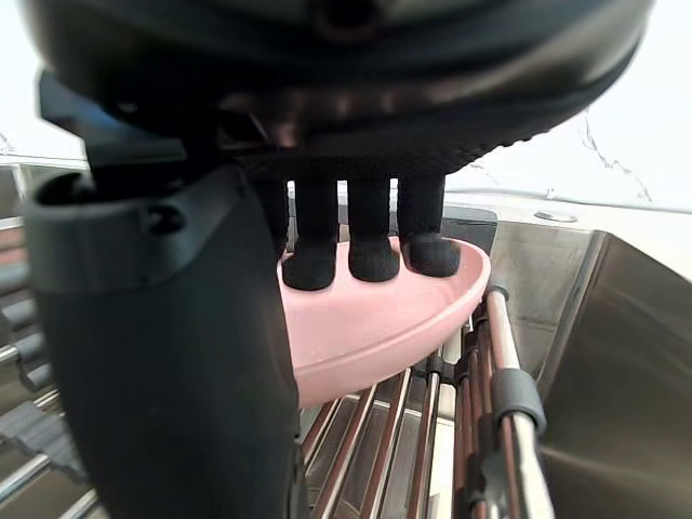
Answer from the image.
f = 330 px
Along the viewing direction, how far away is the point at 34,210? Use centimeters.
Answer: 3.9
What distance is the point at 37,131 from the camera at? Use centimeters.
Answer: 55.0
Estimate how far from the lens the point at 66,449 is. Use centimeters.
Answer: 14.0
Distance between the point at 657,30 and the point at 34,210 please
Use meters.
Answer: 0.453
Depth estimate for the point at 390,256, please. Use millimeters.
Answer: 129
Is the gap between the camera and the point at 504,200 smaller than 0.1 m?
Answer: No
